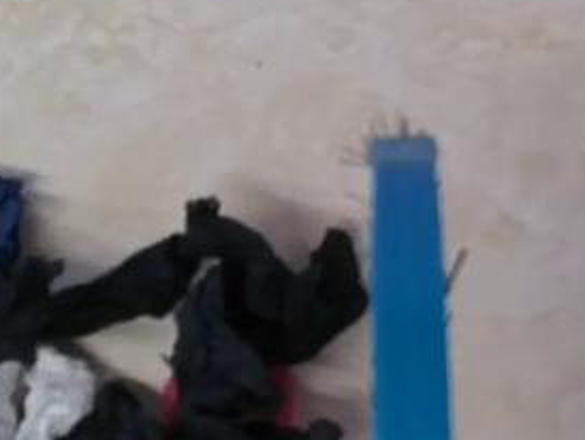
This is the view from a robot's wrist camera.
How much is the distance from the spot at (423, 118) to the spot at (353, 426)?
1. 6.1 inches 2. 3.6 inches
2
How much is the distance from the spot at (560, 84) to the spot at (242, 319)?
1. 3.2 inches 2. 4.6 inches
2
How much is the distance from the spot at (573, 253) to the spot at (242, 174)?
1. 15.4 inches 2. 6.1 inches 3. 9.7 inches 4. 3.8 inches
4
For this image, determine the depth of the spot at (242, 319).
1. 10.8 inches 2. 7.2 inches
1
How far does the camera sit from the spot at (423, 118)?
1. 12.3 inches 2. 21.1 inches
1
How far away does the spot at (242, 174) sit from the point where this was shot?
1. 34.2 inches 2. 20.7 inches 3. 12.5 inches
3
